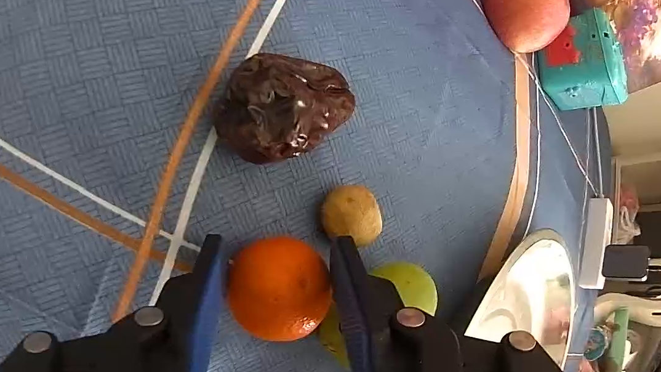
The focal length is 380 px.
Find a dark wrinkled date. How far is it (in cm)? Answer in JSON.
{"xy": [284, 107], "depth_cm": 11.5}
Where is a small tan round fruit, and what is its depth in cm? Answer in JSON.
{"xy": [352, 215], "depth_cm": 13.7}
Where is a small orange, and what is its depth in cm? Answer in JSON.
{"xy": [278, 289], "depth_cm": 11.1}
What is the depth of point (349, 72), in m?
0.165
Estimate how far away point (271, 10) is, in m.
0.149
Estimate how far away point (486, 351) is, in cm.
6.8
